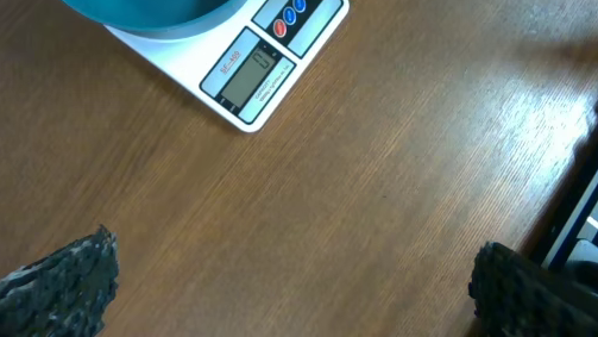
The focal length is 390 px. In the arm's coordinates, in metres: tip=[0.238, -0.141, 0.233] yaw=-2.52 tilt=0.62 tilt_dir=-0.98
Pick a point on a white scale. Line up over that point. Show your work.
White scale: pixel (238, 64)
Spot straight below the gripper: (294, 208)
Gap right in the picture ≈ -0.049 m
Gap up in the picture ≈ 0.121 m
Picture right, in the arm's axes = (cos(yaw), sin(yaw)) = (cos(-2.52), sin(-2.52)) = (-0.813, -0.582)
Picture up, in the arm's axes = (-sin(yaw), cos(yaw)) = (0.582, -0.813)
Move = gap right · picture right + gap up · picture up = -0.049 · (-0.813, -0.582) + 0.121 · (0.582, -0.813) = (0.110, -0.070) m
Goal = tip + move = (0.238, -0.141) + (0.110, -0.070) = (0.348, -0.211) m
Length of the move = √(0.110² + (-0.070)²) = 0.130 m
Lined up before moving (within 0.02 m)? 0.130 ≥ 0.02, so no
